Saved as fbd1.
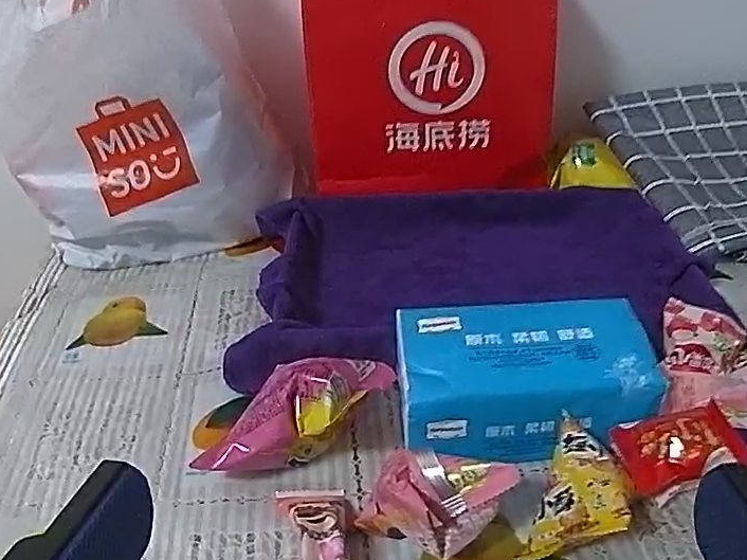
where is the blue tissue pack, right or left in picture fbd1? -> right
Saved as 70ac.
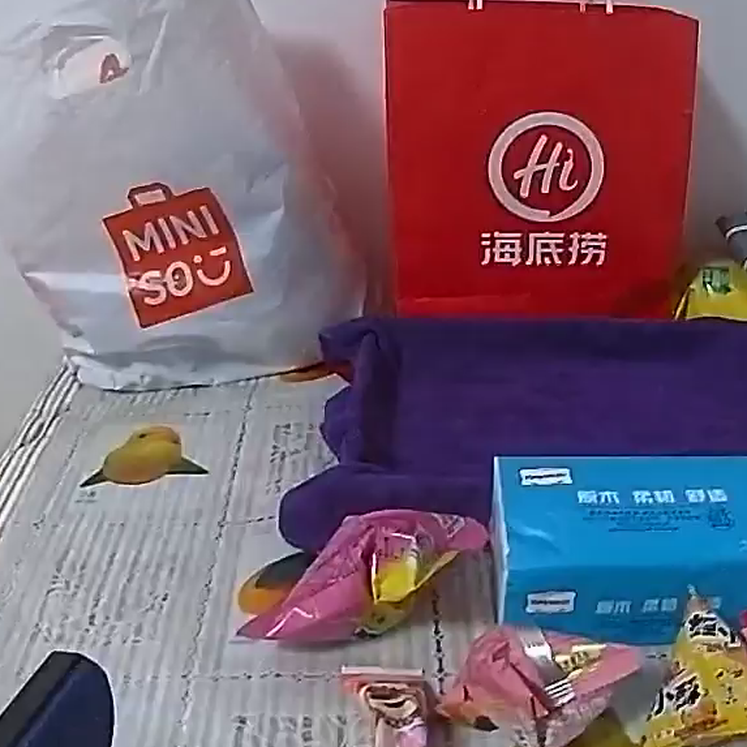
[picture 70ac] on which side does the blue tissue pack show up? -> right
